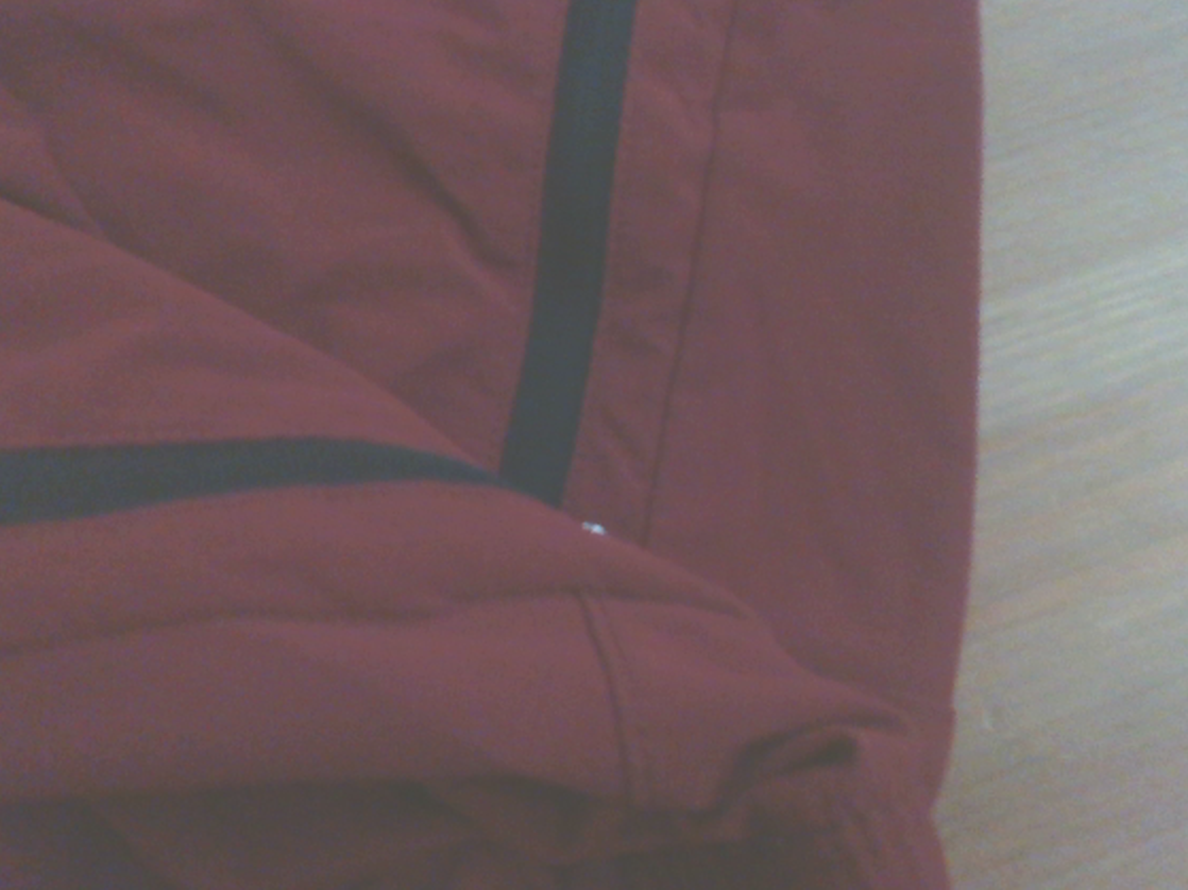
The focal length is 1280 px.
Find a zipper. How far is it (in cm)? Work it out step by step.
Pixel: (594, 60)
Edges: (544, 179), (611, 189)
Size in pixels = sqrt((611 - 544)^2 + (189 - 179)^2) = 68 px
True size: about 1.0 cm
Distance = focal length * true size / size in pixels = 1280 * 1.0 / 68 = 18.8 cm
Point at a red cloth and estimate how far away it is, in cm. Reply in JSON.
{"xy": [234, 109], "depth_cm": 19.8}
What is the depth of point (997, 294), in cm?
20.1
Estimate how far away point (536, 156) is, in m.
0.197
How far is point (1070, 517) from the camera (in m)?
0.196
